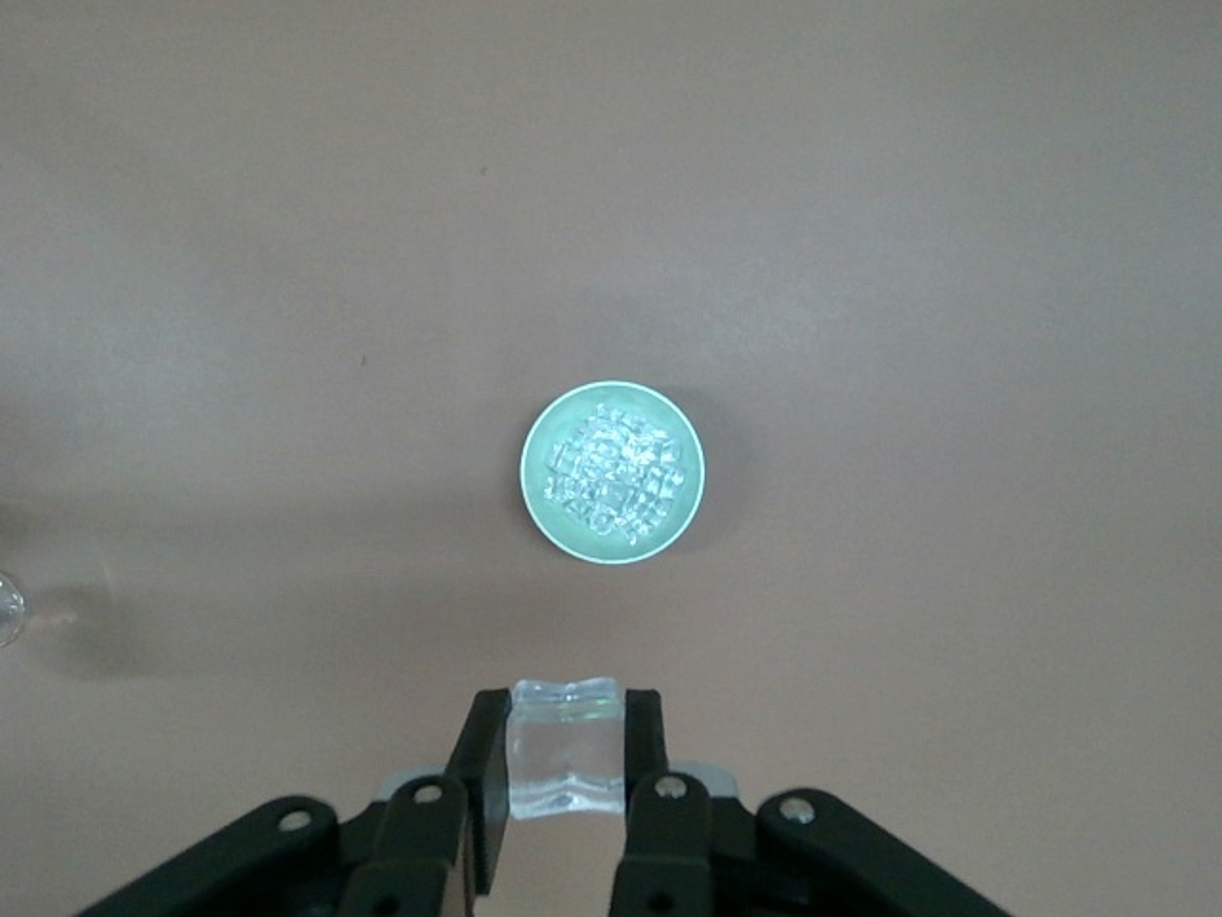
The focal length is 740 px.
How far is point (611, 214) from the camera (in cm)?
57.2
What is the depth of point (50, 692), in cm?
62.1
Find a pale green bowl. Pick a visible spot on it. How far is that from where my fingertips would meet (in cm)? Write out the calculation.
Where the fingertips would meet: pixel (566, 730), depth ≈ 16.4 cm
Pale green bowl: pixel (569, 409), depth ≈ 55.4 cm
Forward = object depth - fingertip depth = 55.4 - 16.4 = 39.0 cm
Right of the fingertips ≈ -2.3 cm
Down from the fingertips ≈ -9.8 cm
Distance = sqrt(forward^2 + right^2 + down^2) = sqrt(39.0^2 + (-2.3)^2 + (-9.8)^2) = 40.3 cm
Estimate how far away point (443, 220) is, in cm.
57.5
